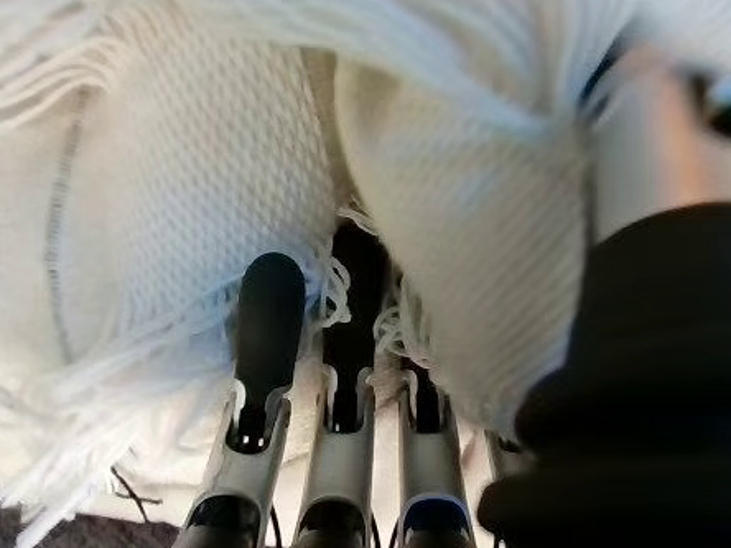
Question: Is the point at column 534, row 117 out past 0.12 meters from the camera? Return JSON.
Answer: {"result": false}

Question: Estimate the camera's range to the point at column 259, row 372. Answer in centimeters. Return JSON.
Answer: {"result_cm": 10.7}

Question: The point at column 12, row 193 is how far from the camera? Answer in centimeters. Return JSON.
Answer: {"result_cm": 13.6}

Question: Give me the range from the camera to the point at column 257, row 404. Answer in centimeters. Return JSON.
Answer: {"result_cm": 10.5}

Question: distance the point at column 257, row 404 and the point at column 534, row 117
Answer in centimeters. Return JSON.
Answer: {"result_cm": 7.7}

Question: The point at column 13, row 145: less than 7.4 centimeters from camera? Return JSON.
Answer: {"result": false}

